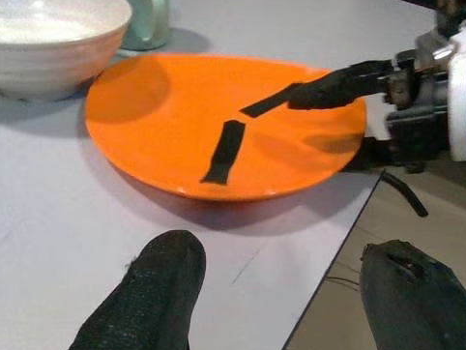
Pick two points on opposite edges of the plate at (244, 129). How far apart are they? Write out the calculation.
Actual size ≈ 19.6 cm
Endpoints: (86, 118), (360, 138)
Size in the image = sqrt((360 - 86)^2 + (138 - 118)^2) = 275 px
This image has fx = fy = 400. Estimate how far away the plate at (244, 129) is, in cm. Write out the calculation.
Distance from the camera = focal length * actual size / size in the image = 400 * 19.6 / 275 = 28.5 cm
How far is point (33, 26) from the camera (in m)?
0.338
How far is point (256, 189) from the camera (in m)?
0.243
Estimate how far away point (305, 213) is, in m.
0.251
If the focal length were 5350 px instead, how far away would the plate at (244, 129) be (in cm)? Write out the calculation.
Distance from the camera = focal length * actual size / size in the image = 5350 * 19.6 / 275 = 381.3 cm
